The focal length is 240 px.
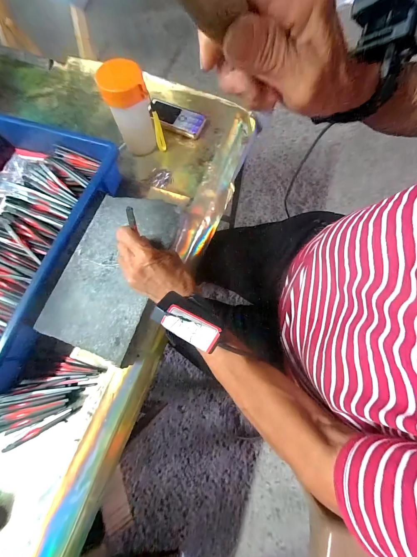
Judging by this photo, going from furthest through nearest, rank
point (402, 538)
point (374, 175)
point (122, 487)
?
point (374, 175) → point (122, 487) → point (402, 538)

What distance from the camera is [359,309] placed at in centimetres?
22.2

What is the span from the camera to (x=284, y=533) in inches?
27.89

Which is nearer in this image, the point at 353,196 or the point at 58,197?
the point at 58,197

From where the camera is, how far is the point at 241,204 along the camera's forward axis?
3.484ft

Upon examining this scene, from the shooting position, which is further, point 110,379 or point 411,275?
point 110,379

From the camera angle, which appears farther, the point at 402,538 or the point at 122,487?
the point at 122,487

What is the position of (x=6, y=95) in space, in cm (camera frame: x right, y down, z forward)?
(-45.0, -40.7, 53.5)

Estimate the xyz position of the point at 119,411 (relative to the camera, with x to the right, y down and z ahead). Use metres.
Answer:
(-0.133, 0.198, 0.358)

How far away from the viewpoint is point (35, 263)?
363 mm

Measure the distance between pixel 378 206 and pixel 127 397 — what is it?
0.401 m

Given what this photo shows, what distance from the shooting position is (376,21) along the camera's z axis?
17.4 cm

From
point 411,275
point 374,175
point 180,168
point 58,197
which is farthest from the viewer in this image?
point 374,175

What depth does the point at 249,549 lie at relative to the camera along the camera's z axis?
2.257 ft

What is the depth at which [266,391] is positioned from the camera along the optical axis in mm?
232

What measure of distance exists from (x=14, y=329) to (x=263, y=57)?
15.06 inches

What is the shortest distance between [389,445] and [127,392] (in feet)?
1.048

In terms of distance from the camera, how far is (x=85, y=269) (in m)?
0.348

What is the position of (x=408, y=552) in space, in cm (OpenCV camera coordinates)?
(11.0, 15.1, 13.2)

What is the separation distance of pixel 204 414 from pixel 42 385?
0.610 m

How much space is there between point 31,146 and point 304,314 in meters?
0.566

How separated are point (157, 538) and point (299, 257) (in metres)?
0.905

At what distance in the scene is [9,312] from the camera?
1.127 ft
